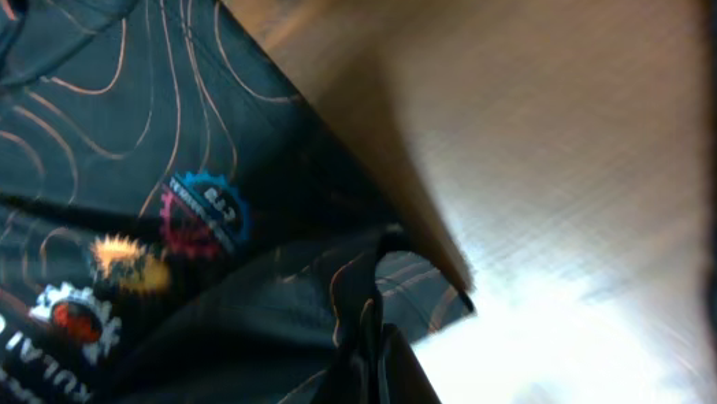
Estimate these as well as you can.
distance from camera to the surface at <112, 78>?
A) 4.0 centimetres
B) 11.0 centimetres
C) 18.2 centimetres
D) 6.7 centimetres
C) 18.2 centimetres
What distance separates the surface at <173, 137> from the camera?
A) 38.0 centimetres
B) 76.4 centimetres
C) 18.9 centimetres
C) 18.9 centimetres
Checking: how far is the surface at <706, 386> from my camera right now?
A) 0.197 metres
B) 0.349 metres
A) 0.197 metres
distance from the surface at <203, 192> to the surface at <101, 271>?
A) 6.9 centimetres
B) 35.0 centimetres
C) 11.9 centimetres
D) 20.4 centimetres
A) 6.9 centimetres
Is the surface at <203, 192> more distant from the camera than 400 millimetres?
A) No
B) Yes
A) No
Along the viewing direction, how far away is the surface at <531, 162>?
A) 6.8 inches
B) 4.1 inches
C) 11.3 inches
A) 6.8 inches
